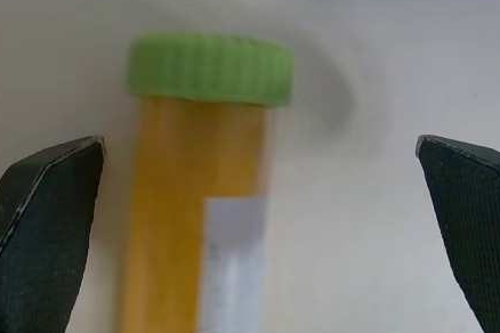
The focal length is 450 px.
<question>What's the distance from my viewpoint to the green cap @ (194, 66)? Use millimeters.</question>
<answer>85 mm.</answer>
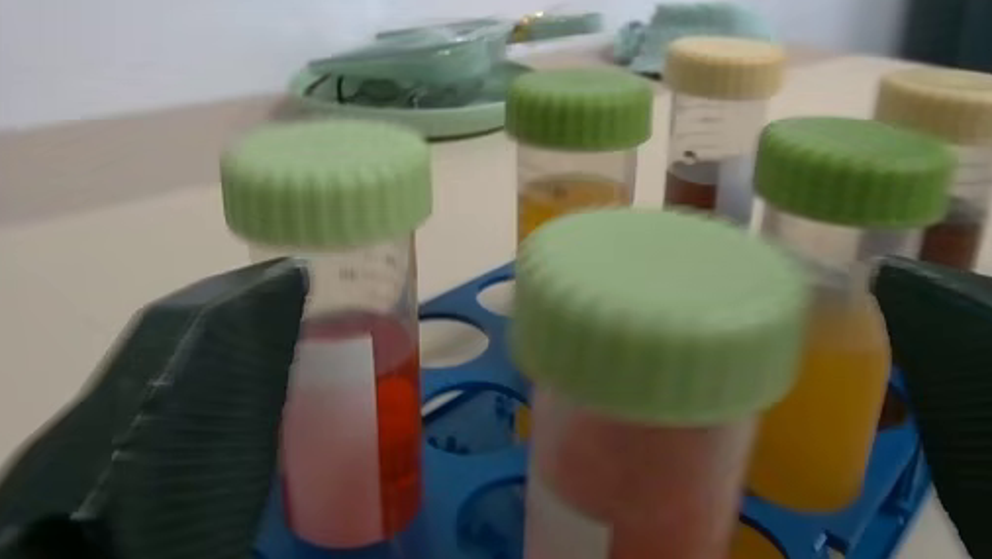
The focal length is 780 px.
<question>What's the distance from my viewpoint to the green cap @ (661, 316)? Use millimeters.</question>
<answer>80 mm.</answer>
